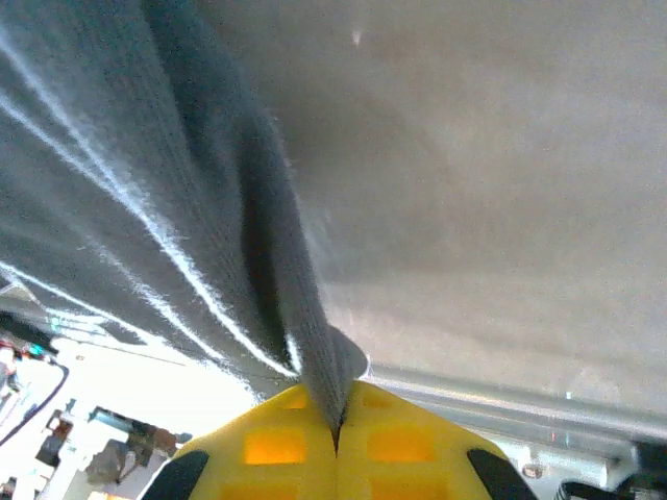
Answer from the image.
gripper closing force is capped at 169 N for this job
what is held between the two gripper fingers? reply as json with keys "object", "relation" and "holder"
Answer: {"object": "dark grey fabric", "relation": "between", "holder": "yellow gripper fingers"}
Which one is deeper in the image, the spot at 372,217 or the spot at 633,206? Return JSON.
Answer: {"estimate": "spot at 372,217"}
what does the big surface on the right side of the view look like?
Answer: it's a plain, smooth greyish-brown surface with a slight sheen.
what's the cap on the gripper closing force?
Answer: 169 N
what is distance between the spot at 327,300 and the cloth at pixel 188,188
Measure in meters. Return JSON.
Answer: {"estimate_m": 0.065}
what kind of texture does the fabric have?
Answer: fine ribbed lines with soft folds
